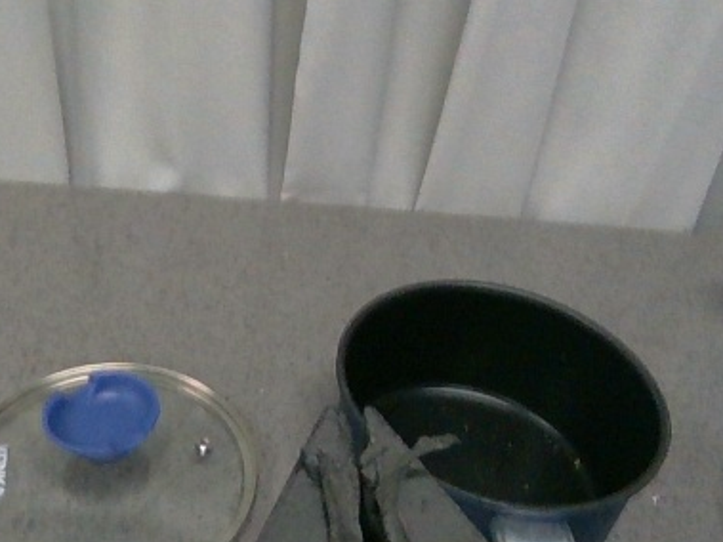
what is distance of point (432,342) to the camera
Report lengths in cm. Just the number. 48.5
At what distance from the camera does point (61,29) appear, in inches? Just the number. 24.4
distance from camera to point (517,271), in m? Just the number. 0.666
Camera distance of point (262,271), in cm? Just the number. 61.2
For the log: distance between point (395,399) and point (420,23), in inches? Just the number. 12.5
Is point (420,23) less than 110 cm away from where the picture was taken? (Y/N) Y
